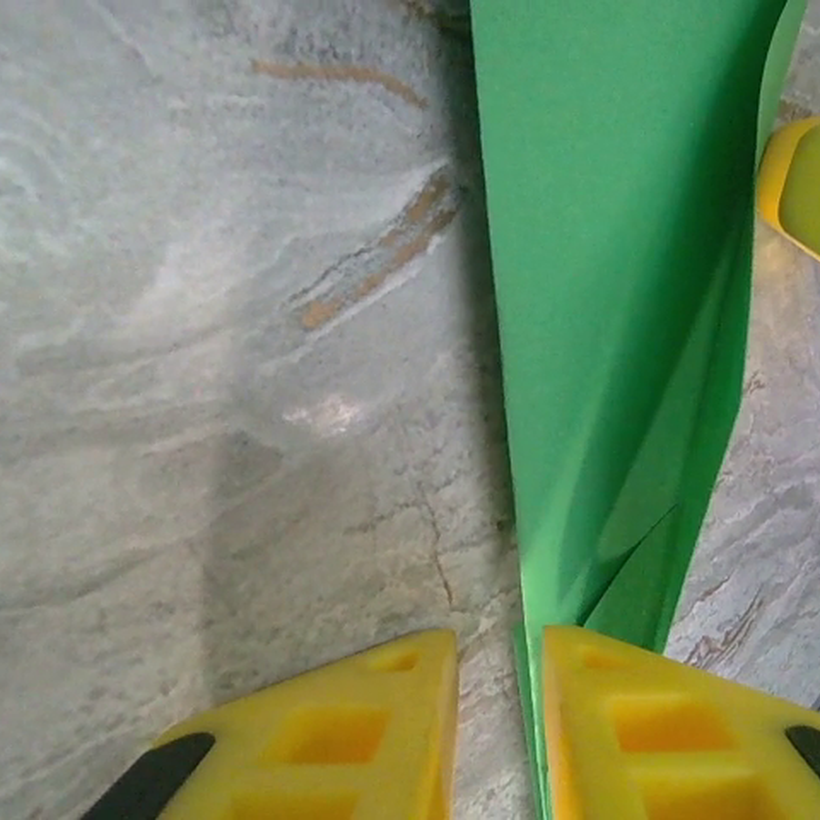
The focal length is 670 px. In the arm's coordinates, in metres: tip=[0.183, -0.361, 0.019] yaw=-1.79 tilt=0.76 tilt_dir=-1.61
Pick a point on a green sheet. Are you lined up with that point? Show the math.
Green sheet: at (626, 111)
Spot straight below the gripper: (469, 645)
Error right in the picture ≈ 0.024 m
Error up in the picture ≈ 0.072 m
Picture right, in the arm's axes = (cos(yaw), sin(yaw)) = (cos(-1.79), sin(-1.79)) = (-0.217, -0.976)
Picture up, in the arm's axes = (-sin(yaw), cos(yaw)) = (0.976, -0.217)
Move = error right × picture right + error up × picture up = 0.024 × (-0.217, -0.976) + 0.072 × (0.976, -0.217) = (0.065, -0.039) m
Goal = tip + move = (0.183, -0.361) + (0.065, -0.039) = (0.248, -0.400) m
Distance to move = √(0.065² + (-0.039)²) = 0.076 m
Lined up (within 0.02 m)? 0.076 ≥ 0.02, so no
